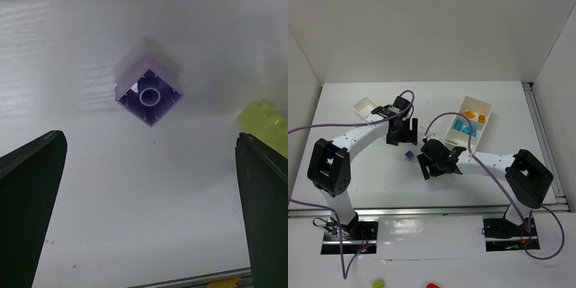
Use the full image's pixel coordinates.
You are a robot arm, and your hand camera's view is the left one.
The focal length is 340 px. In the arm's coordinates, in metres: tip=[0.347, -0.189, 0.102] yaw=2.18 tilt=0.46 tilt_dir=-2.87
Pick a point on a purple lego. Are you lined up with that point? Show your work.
Purple lego: at (150, 91)
Where the gripper would land: (132, 82)
Error right in the picture: about 0.012 m
Error up in the picture: about -0.007 m
Picture right, in the arm's axes = (cos(yaw), sin(yaw)) = (cos(2.18), sin(2.18)) = (-0.572, 0.820)
Picture up, in the arm's axes = (-sin(yaw), cos(yaw)) = (-0.820, -0.572)
Move = error right * picture right + error up * picture up = 0.012 * (-0.572, 0.820) + (-0.007) * (-0.820, -0.572) = (-0.001, 0.014) m
New position = tip + move = (0.347, -0.189) + (-0.001, 0.014) = (0.346, -0.175) m
Distance to move = sqrt((-0.001)^2 + 0.014^2) = 0.014 m
Lined up (within 0.02 m)? 0.014 < 0.02, so yes
